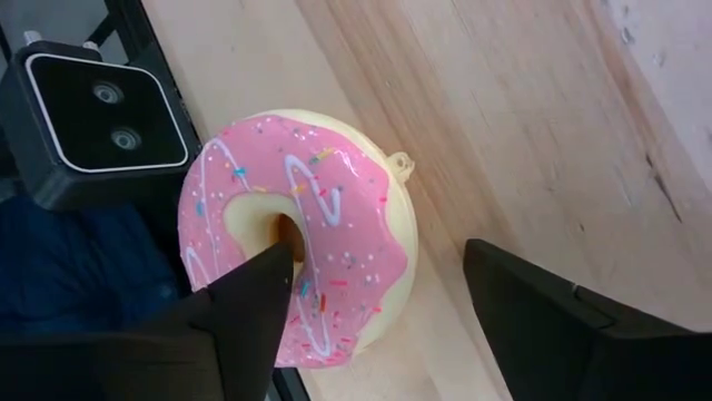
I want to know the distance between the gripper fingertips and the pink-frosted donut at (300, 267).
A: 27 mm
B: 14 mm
A
